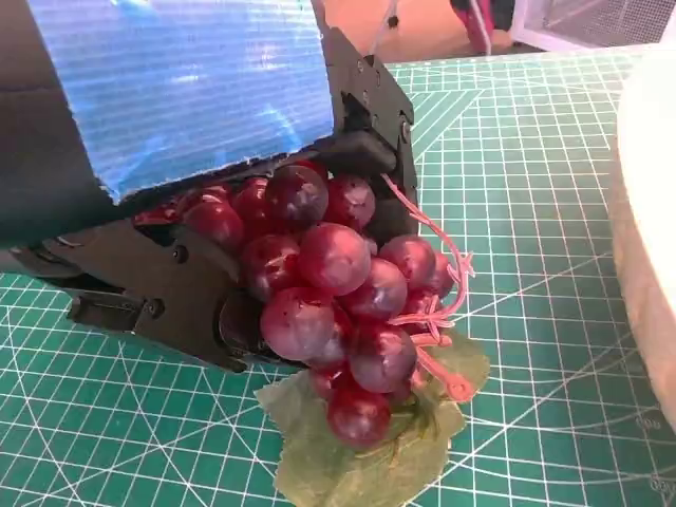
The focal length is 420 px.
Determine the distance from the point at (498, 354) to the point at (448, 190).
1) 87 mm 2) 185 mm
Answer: 1
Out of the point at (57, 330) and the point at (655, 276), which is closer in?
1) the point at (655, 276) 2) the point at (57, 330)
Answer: 1
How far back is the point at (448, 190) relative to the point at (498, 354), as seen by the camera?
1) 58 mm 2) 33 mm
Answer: 1
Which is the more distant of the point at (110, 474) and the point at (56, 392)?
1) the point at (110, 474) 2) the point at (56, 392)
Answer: 2
